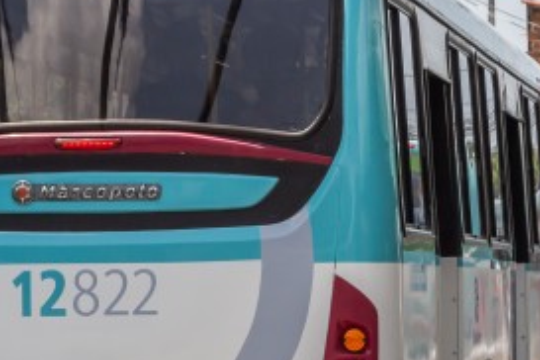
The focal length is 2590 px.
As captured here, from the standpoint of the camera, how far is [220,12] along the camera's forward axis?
994 cm

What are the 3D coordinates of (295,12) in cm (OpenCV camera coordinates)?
(10, -64, 994)

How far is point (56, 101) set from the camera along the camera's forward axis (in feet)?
32.5

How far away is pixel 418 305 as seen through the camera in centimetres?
1030

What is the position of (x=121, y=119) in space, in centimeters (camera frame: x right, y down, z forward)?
(-56, -23, 985)

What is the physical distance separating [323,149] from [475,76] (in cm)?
352

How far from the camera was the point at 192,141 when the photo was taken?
9.74 metres

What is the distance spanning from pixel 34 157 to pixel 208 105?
2.26 ft

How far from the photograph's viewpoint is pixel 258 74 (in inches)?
390

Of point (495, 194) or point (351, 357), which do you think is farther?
point (495, 194)

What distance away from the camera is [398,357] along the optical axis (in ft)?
32.0

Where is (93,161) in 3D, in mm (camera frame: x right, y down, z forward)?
(-663, -71, 9757)

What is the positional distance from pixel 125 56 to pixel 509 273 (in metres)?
4.48

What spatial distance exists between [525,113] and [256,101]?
19.4ft

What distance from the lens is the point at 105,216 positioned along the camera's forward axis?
31.9 feet

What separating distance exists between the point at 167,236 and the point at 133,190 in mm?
215

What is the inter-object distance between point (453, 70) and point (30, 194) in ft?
10.3

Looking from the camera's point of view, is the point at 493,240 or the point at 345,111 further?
the point at 493,240

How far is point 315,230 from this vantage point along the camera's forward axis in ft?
31.7

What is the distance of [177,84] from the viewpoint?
989 cm

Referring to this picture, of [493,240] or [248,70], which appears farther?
[493,240]
